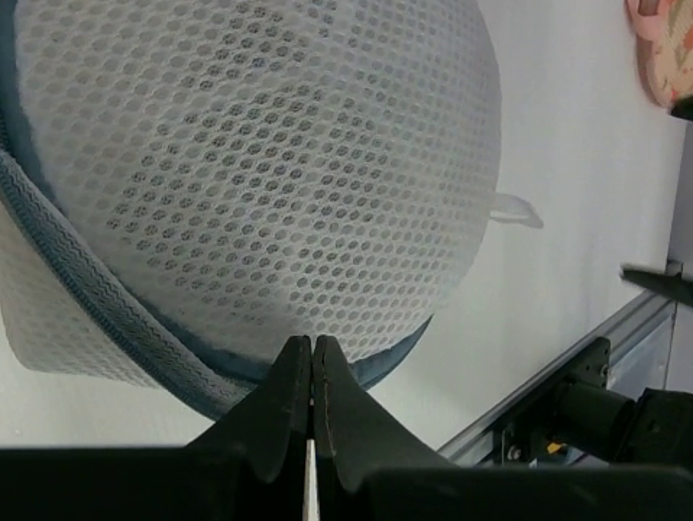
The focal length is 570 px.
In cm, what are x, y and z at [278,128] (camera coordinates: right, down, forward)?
(-1.7, -3.2, 13.9)

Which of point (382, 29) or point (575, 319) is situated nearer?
point (382, 29)

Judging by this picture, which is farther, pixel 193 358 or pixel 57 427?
pixel 57 427

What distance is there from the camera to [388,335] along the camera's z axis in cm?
17.1

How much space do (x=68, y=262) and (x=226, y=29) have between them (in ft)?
0.213

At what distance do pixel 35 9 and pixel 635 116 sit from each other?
553 millimetres

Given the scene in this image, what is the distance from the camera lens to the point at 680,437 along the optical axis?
0.449 meters

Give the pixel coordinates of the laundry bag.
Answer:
(258, 145)

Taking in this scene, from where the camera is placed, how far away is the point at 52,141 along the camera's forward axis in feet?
0.398

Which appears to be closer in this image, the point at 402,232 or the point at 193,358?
the point at 193,358

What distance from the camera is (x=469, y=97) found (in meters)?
0.180

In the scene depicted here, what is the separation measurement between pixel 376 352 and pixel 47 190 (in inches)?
3.95

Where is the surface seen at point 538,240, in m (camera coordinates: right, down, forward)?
(0.157, -0.016, 0.474)

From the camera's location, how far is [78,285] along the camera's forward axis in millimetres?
122

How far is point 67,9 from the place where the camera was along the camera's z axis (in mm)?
122

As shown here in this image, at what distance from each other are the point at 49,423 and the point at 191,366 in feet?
0.431

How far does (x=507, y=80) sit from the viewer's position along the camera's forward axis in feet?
1.290

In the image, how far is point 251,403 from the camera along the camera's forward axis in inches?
3.76
